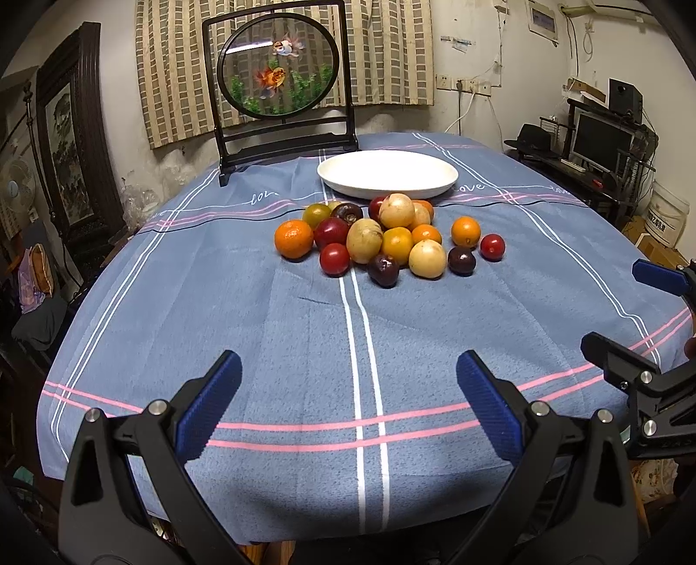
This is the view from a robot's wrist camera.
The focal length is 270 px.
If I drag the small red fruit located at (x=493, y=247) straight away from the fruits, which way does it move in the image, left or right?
Right
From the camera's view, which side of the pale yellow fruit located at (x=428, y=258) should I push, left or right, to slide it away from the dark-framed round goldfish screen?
Left
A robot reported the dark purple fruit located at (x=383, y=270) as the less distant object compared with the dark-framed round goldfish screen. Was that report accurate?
Yes
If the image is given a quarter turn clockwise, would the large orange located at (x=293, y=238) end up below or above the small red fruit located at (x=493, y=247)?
Above
